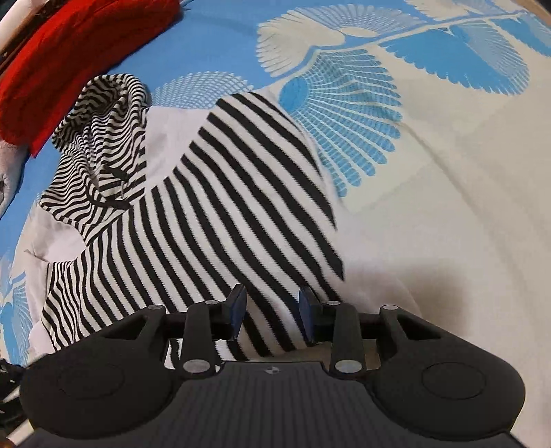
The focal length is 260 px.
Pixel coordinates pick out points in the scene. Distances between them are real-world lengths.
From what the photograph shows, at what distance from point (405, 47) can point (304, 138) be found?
0.207m

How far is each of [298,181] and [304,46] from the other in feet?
0.706

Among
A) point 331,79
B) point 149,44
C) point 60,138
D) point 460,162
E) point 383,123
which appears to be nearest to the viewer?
point 460,162

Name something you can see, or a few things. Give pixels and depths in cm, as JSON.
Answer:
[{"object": "striped hoodie", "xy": [220, 206], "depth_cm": 19.8}]

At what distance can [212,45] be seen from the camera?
12.90 inches

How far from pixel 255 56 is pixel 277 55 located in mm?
34

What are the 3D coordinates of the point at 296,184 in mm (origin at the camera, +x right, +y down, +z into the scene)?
(16, -32, 173)

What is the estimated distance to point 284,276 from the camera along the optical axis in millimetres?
166

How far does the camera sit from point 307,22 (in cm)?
28.0

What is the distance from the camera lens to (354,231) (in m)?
0.175

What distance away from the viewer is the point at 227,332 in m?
0.092

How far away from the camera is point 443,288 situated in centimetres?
14.3

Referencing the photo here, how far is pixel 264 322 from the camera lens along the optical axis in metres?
0.163

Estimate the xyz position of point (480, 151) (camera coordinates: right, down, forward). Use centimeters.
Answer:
(18.0, -6.9, 16.0)

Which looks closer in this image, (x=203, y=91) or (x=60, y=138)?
(x=203, y=91)

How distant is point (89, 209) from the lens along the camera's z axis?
26.9cm

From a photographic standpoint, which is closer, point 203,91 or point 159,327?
point 159,327

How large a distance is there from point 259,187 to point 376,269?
0.329 feet
